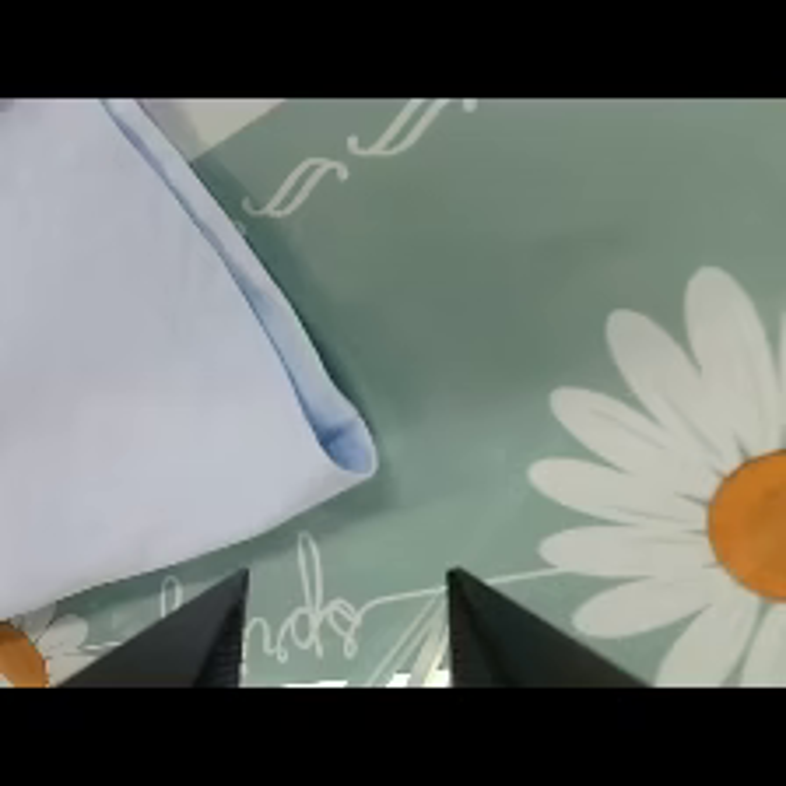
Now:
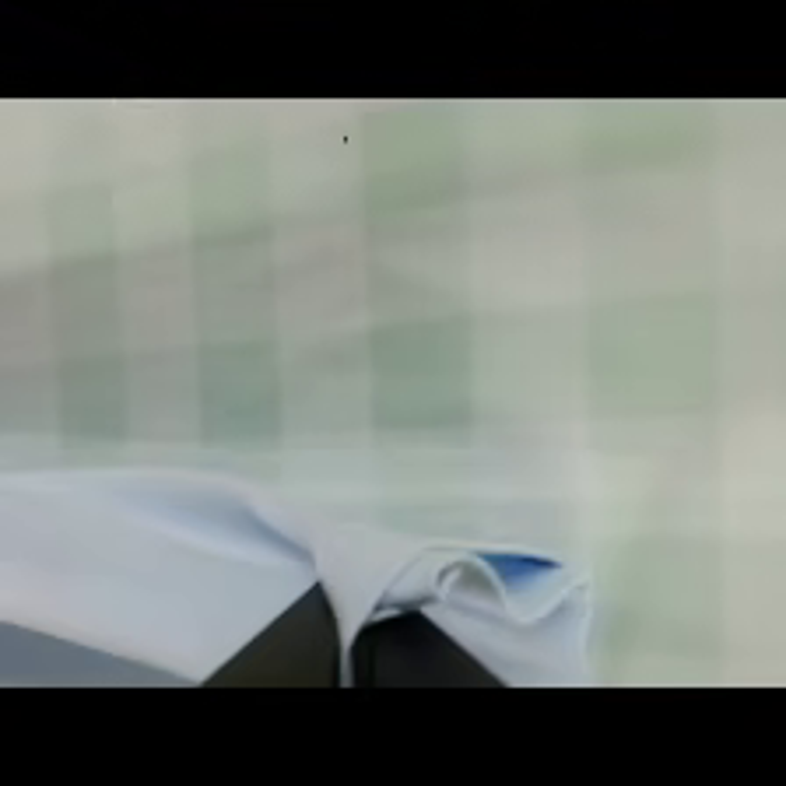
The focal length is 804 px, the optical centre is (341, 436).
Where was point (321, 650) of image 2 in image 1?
on the gripper
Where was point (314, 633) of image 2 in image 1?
on the gripper
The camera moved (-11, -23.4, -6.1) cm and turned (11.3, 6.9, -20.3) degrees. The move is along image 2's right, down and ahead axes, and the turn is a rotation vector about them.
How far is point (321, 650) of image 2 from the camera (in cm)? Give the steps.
Same point in image 1: it moves with the camera, so can't triangulate
Estimated depth ≈ 14.6 cm
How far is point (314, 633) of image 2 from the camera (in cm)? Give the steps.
Same point in image 1: it moves with the camera, so can't triangulate
Estimated depth ≈ 15.3 cm
